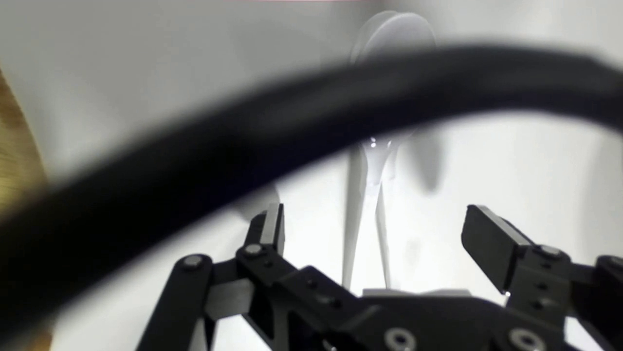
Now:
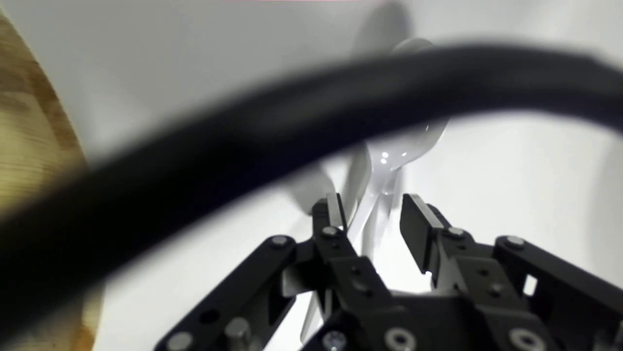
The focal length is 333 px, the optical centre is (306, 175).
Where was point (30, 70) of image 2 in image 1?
out of view
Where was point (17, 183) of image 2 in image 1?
out of view
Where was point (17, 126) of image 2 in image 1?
out of view
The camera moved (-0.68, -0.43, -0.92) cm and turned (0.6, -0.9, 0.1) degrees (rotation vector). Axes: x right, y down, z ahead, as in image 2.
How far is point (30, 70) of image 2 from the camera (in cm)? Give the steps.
Match in image 1: out of view, so can't triangulate
Estimated depth ≈ 10.3 cm
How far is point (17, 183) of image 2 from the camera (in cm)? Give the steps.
Match in image 1: out of view, so can't triangulate
Estimated depth ≈ 13.1 cm
